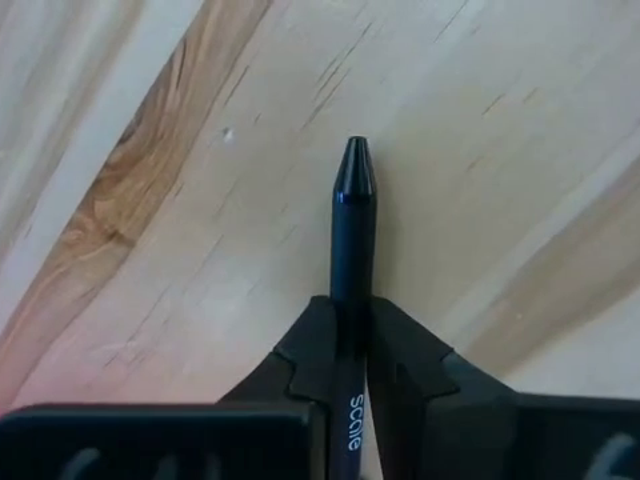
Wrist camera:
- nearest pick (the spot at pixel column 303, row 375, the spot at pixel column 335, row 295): The spot at pixel column 303, row 375
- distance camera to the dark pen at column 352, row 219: 8.6 centimetres
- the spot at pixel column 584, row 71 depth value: 8.3 centimetres
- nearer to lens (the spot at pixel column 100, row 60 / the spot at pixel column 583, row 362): The spot at pixel column 100, row 60
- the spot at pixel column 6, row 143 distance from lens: 8.5 centimetres
